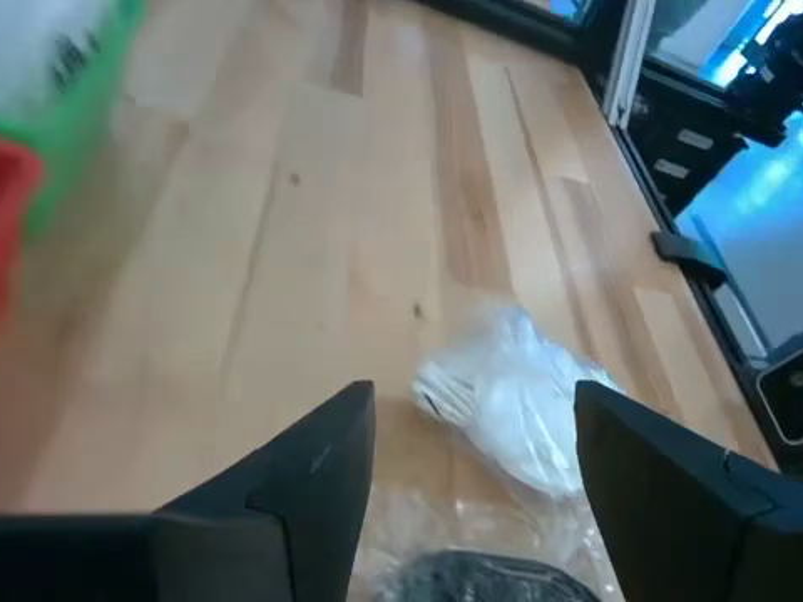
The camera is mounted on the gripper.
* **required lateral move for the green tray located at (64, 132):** Left.
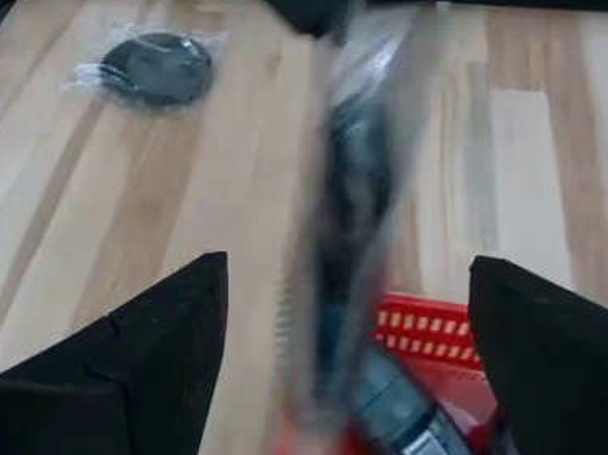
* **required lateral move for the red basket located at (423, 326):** Right.
